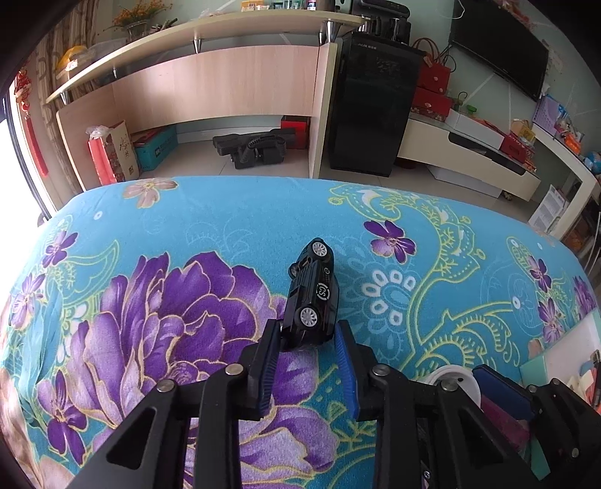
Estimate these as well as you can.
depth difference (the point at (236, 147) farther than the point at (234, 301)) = 0.763 m.
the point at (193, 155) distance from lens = 1.121 m.
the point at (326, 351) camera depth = 0.133 m.
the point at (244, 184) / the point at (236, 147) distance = 0.854 m.
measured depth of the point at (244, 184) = 0.227 m.
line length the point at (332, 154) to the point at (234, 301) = 1.066 m.
